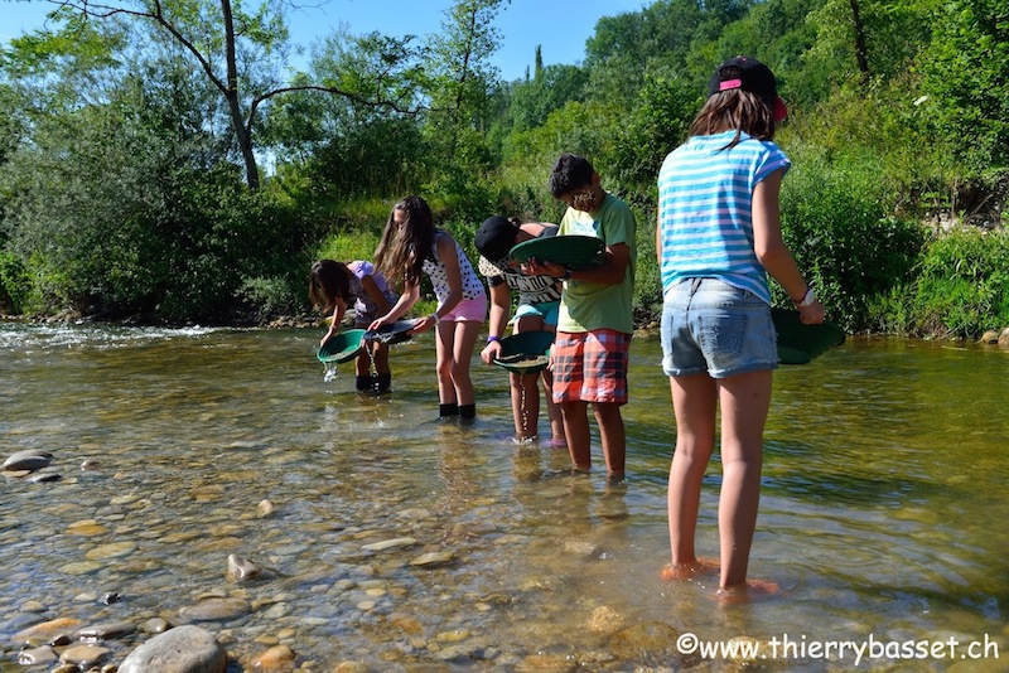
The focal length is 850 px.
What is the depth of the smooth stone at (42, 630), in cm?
295.9
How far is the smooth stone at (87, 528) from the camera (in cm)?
415.6
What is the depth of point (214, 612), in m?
3.129
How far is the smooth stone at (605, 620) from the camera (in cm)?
296.1
